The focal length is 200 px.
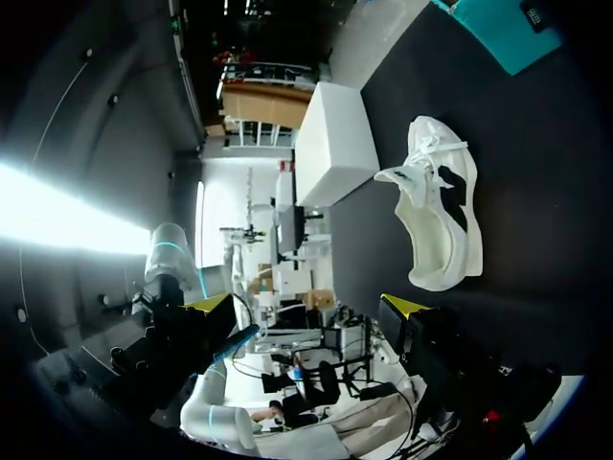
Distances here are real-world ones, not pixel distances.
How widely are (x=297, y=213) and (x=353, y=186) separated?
1091mm

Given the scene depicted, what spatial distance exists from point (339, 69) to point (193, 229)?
4.360 metres

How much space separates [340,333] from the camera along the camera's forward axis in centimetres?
174.2

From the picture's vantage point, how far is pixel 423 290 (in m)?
0.346

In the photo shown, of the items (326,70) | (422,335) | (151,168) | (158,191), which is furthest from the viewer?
(158,191)

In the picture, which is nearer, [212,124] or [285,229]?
[285,229]

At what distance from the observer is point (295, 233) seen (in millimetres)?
1673

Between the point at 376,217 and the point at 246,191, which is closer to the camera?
the point at 376,217

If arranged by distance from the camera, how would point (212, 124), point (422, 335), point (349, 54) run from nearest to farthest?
point (422, 335), point (349, 54), point (212, 124)

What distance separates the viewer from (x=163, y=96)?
2.375 metres

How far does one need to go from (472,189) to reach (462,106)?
0.479 feet

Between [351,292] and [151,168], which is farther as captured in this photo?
[151,168]

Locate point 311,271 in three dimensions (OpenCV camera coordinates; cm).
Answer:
(7.2, 89.0, 390.7)

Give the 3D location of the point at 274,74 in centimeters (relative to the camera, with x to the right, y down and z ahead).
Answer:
(-54.6, -246.5, 259.2)

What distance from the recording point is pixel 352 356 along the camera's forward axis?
1.699m

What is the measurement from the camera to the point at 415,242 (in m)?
0.276

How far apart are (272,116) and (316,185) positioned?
127.81 inches

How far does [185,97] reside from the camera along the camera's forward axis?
3.053 meters

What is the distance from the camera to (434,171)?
23.0 cm

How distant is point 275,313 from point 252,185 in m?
3.021

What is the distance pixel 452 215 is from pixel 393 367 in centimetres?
179.9

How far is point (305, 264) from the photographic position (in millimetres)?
3955

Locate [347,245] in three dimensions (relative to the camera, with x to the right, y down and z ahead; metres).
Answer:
(0.138, 0.070, 0.708)
